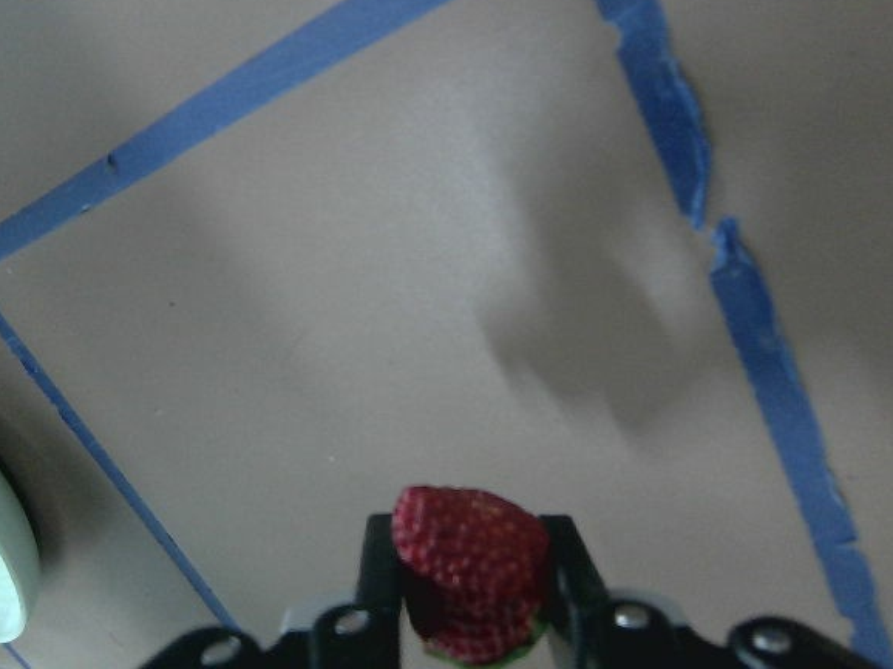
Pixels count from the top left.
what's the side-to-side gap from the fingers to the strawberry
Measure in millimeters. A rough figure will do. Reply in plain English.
My estimate is 2 mm to the left.
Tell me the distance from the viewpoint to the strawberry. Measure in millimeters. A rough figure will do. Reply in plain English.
The camera is 129 mm from the strawberry.
